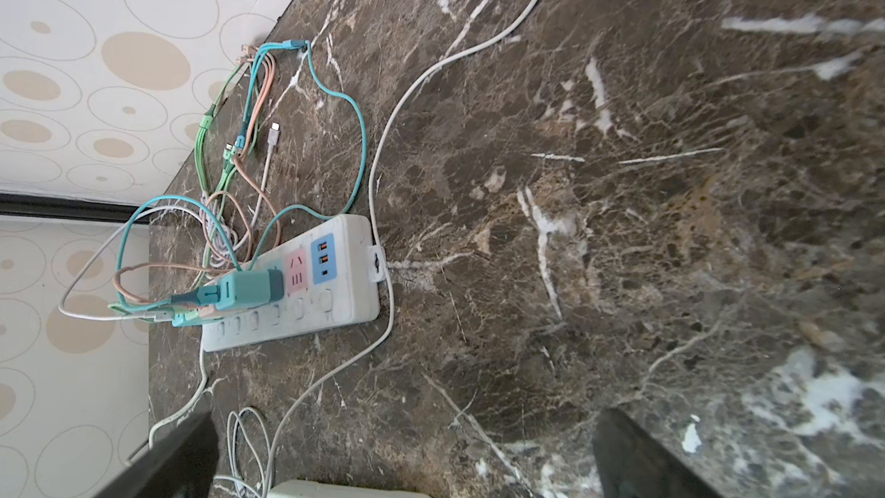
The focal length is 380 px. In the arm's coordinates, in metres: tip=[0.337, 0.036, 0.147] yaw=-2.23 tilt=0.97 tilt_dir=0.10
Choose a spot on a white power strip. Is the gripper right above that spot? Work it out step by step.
White power strip: at (328, 262)
Spot straight below the gripper: (595, 355)
Gap right in the picture ≈ -0.185 m
Gap up in the picture ≈ 0.049 m
Picture right, in the arm's axes = (cos(yaw), sin(yaw)) = (cos(-2.23), sin(-2.23)) = (-0.612, -0.790)
Picture up, in the arm's axes = (-sin(yaw), cos(yaw)) = (0.790, -0.612)
Move = gap right × picture right + gap up × picture up = -0.185 × (-0.612, -0.790) + 0.049 × (0.790, -0.612) = (0.152, 0.116) m
New position = tip + move = (0.337, 0.036) + (0.152, 0.116) = (0.489, 0.152) m
Distance to move = √(0.152² + 0.116²) = 0.191 m
Lined up (within 0.02 m)? 0.191 ≥ 0.02, so no
